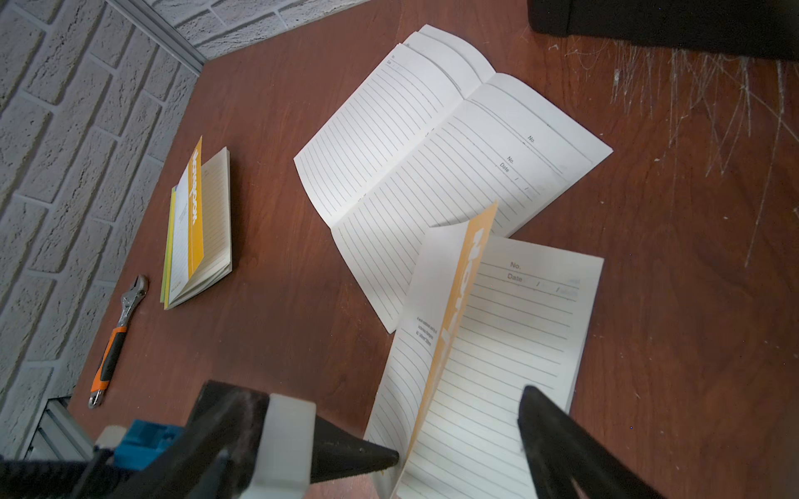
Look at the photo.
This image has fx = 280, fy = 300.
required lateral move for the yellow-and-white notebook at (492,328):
Right.
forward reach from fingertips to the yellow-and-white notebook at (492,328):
117 millimetres.
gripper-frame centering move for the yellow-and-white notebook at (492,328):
Right by 84 millimetres, down by 72 millimetres.
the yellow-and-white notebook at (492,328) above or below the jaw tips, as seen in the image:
Above.
